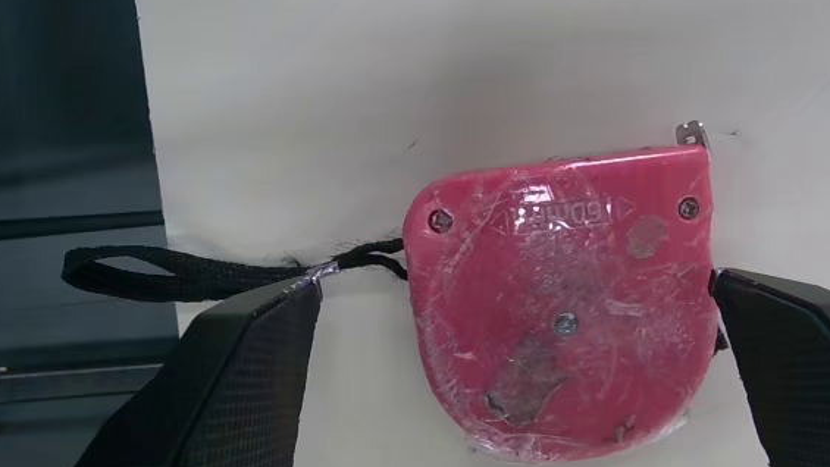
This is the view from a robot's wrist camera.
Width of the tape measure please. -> ~5.3 cm
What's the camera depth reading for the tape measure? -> ~9.7 cm
